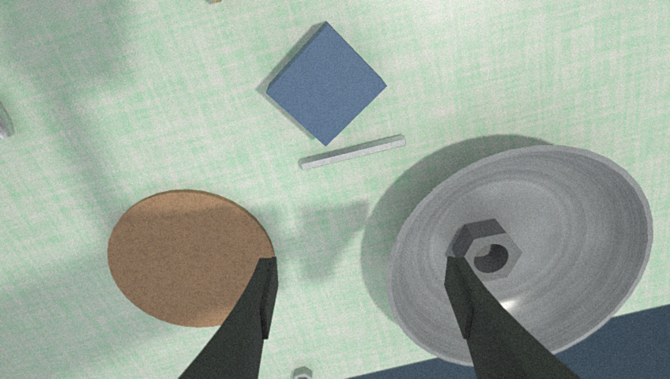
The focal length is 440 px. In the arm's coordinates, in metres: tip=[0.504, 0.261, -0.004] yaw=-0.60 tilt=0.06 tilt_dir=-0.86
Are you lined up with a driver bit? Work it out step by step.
Driver bit: at (353, 152)
Spot straight below the gripper: (345, 183)
Error right in the image ≈ 0.004 m
Error up in the image ≈ 0.021 m
Image right, in the arm's axes = (cos(yaw), sin(yaw)) = (cos(-0.60), sin(-0.60)) = (0.825, -0.565)
Image up, in the arm's axes = (-sin(yaw), cos(yaw)) = (0.565, 0.825)
Move = error right × image right + error up × image up = 0.004 × (0.825, -0.565) + 0.021 × (0.565, 0.825) = (0.015, 0.015) m
Target = tip + move = (0.504, 0.261) + (0.015, 0.015) = (0.519, 0.276) m
Distance to move = √(0.015² + 0.015²) = 0.021 m
Lined up (within 0.02 m)? 0.021 ≥ 0.02, so no
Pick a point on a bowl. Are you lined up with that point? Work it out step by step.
Bowl: at (556, 232)
Spot straight below the gripper: (345, 183)
Error right in the image ≈ 0.131 m
Error up in the image ≈ -0.036 m
Image right, in the arm's axes = (cos(yaw), sin(yaw)) = (cos(-0.60), sin(-0.60)) = (0.825, -0.565)
Image up, in the arm's axes = (-sin(yaw), cos(yaw)) = (0.565, 0.825)
Move = error right × image right + error up × image up = 0.131 × (0.825, -0.565) + (-0.036) × (0.565, 0.825) = (0.088, -0.104) m
Target = tip + move = (0.504, 0.261) + (0.088, -0.104) = (0.592, 0.157) m
Distance to move = √(0.088² + (-0.104)²) = 0.136 m
Lined up (within 0.02 m)? 0.136 ≥ 0.02, so no
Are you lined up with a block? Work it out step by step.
Block: at (325, 84)
Spot straight below the gripper: (345, 183)
Error right in the image ≈ -0.012 m
Error up in the image ≈ 0.061 m
Image right, in the arm's axes = (cos(yaw), sin(yaw)) = (cos(-0.60), sin(-0.60)) = (0.825, -0.565)
Image up, in the arm's axes = (-sin(yaw), cos(yaw)) = (0.565, 0.825)
Move = error right × image right + error up × image up = -0.012 × (0.825, -0.565) + 0.061 × (0.565, 0.825) = (0.025, 0.057) m
Target = tip + move = (0.504, 0.261) + (0.025, 0.057) = (0.529, 0.318) m
Distance to move = √(0.025² + 0.057²) = 0.062 m
Lined up (within 0.02 m)? 0.062 ≥ 0.02, so no
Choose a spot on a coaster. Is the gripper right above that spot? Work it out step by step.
Coaster: at (186, 256)
Spot straight below the gripper: (345, 183)
Error right in the image ≈ -0.095 m
Error up in the image ≈ -0.044 m
Image right, in the arm's axes = (cos(yaw), sin(yaw)) = (cos(-0.60), sin(-0.60)) = (0.825, -0.565)
Image up, in the arm's axes = (-sin(yaw), cos(yaw)) = (0.565, 0.825)
Move = error right × image right + error up × image up = -0.095 × (0.825, -0.565) + (-0.044) × (0.565, 0.825) = (-0.103, 0.017) m
Target = tip + move = (0.504, 0.261) + (-0.103, 0.017) = (0.401, 0.278) m
Distance to move = √((-0.103)² + 0.017²) = 0.104 m
Lined up (within 0.02 m)? 0.104 ≥ 0.02, so no
